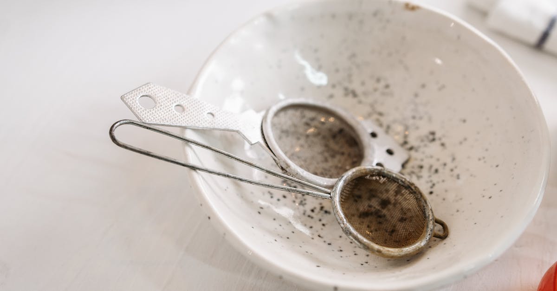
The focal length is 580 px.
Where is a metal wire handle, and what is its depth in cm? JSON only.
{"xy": [210, 171], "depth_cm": 26.3}
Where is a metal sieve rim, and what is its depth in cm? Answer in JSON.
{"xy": [295, 168], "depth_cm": 29.3}
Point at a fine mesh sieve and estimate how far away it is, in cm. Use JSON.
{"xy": [351, 198], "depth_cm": 29.8}
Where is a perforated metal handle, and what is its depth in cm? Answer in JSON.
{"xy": [190, 112], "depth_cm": 28.3}
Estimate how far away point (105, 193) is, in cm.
31.6
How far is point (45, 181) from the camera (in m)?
0.32
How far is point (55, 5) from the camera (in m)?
0.42
